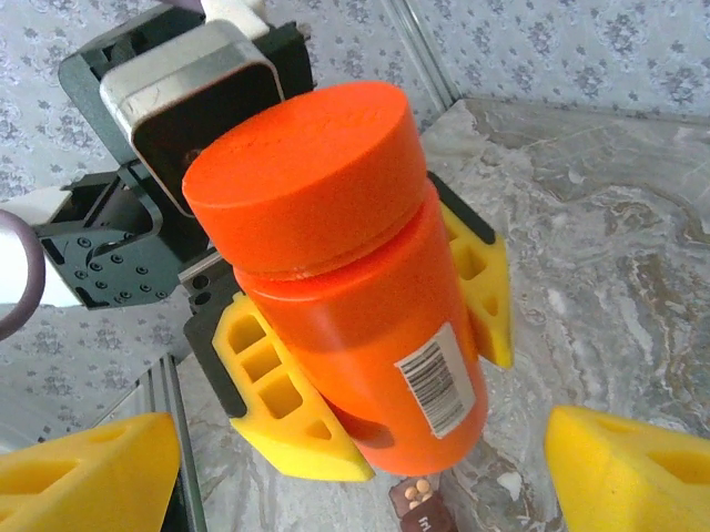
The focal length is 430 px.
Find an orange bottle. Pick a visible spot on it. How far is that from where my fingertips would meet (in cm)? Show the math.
Where the fingertips would meet: at (361, 430), depth ~ 9.3 cm
Orange bottle: at (314, 196), depth ~ 7.1 cm
Ahead = object depth - fingertip depth = 7.1 - 9.3 = -2.2 cm
Right of the fingertips ~ -0.8 cm
Down from the fingertips ~ -4.7 cm
Total distance = sqrt(ahead**2 + right**2 + down**2) = sqrt((-2.2)**2 + (-0.8)**2 + (-4.7)**2) = 5.3 cm
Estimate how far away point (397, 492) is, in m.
0.380
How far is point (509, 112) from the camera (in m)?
0.686
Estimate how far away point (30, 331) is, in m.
0.687
